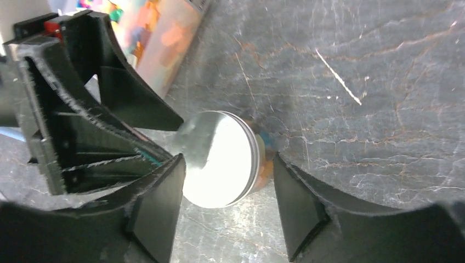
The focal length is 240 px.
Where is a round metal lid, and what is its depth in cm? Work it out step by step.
Location: (212, 139)
Edge pixels: (203, 112), (228, 205)
Apparent size = √((228 − 203)² + (205 − 112)²) = 96 px
Physical size ≈ 7.9 cm
Depth = focal length × physical size / apparent size = 240 × 7.9 / 96 = 19.8 cm
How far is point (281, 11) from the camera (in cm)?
25.0
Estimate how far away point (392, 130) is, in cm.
19.5
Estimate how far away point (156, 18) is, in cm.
30.9
